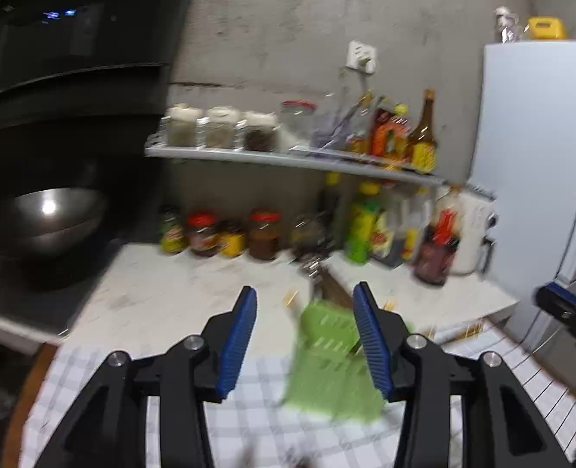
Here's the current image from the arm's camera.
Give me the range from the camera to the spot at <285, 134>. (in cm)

Its depth is about 60.0 cm.

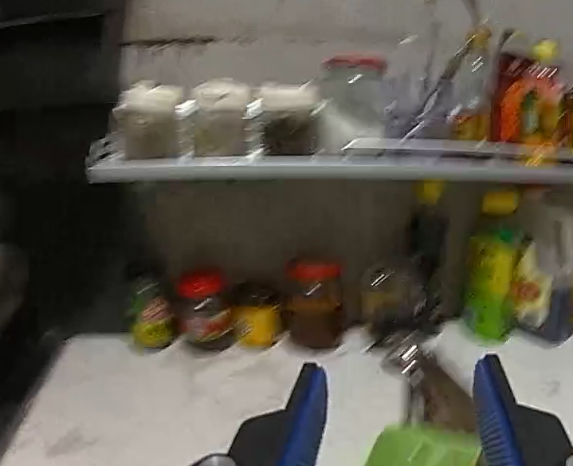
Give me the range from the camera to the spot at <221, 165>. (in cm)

Its depth is about 59.0 cm.

